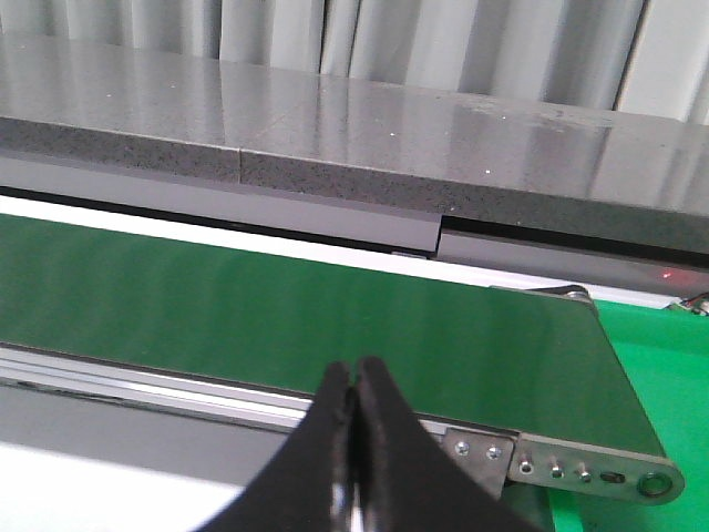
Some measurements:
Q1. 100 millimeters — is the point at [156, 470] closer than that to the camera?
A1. no

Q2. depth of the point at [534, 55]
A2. 1062 millimeters

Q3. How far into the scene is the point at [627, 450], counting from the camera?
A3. 268 millimeters

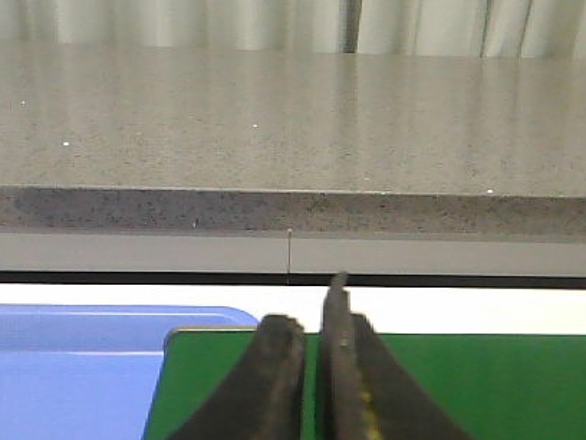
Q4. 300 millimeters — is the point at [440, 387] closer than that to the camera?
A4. no

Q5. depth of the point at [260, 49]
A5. 1161 millimeters

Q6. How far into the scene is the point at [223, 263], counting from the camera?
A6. 642 millimeters

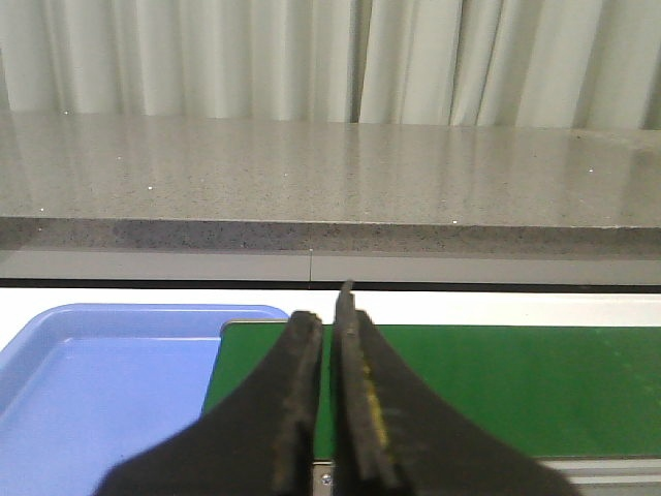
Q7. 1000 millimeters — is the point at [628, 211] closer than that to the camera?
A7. yes

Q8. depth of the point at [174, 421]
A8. 429 millimeters

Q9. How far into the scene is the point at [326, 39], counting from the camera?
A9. 1114 millimeters

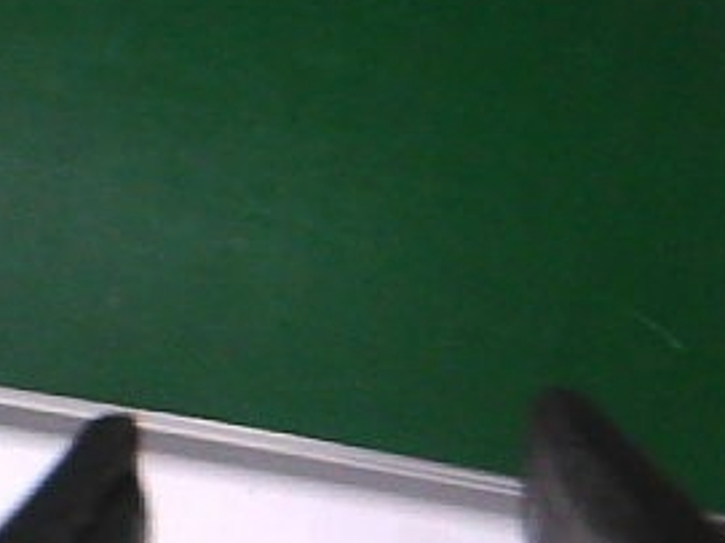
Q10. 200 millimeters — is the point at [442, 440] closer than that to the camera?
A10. no

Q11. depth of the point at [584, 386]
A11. 258 millimeters

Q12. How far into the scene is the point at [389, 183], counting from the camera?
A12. 267 millimeters

